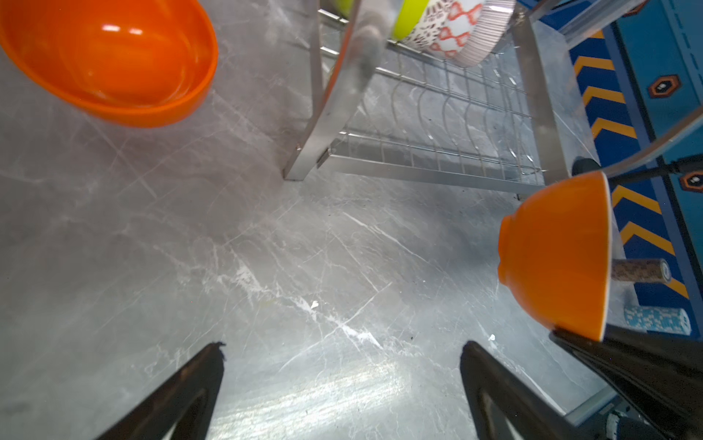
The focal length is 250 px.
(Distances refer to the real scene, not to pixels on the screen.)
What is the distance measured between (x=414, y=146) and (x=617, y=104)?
2.114 feet

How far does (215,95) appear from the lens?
0.757ft

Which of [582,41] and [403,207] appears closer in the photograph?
[403,207]

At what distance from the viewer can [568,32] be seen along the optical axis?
2.118 ft

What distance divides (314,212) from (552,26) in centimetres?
82.8

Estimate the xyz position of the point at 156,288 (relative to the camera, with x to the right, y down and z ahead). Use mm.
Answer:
(-142, 51, 186)

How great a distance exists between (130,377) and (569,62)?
0.941m

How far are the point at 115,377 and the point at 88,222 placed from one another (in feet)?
0.337

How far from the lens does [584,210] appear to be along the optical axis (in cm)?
14.7

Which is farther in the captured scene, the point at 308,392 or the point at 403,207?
the point at 403,207

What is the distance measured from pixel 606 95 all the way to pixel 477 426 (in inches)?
34.09

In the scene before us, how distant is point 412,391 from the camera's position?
0.849 ft

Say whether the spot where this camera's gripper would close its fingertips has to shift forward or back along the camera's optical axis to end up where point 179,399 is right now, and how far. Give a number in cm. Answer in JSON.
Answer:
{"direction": "back", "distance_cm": 2.8}

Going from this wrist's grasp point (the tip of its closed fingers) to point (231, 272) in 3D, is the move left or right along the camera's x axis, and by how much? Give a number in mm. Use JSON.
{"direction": "left", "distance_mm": 96}

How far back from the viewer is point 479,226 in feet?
1.153

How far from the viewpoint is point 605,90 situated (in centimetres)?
60.7

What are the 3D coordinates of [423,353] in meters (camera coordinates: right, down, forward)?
(0.089, 0.143, 0.273)

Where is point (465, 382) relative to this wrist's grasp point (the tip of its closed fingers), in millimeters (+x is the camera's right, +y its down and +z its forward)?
(47, 10, 0)

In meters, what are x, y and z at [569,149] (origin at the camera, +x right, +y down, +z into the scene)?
(0.474, -0.130, 0.516)

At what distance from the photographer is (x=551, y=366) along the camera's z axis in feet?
1.180

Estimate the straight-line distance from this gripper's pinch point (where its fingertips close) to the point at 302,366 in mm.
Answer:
149

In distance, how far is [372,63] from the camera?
0.405 ft

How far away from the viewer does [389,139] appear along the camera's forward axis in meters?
0.311

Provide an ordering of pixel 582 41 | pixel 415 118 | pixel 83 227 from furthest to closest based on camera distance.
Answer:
pixel 582 41, pixel 415 118, pixel 83 227

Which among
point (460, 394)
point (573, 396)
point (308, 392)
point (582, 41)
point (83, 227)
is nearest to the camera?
point (83, 227)

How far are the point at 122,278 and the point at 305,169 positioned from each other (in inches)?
6.17
